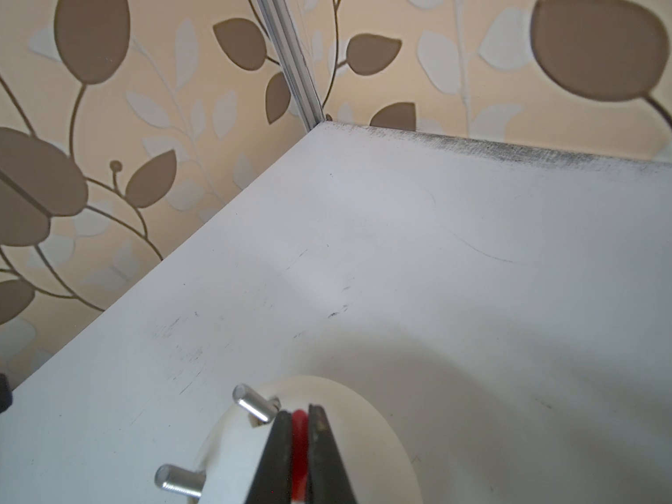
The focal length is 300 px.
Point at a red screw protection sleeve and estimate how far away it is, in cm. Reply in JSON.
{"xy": [299, 446], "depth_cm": 7.7}
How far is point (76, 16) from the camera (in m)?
0.39
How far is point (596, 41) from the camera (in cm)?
25.5
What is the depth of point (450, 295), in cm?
25.5
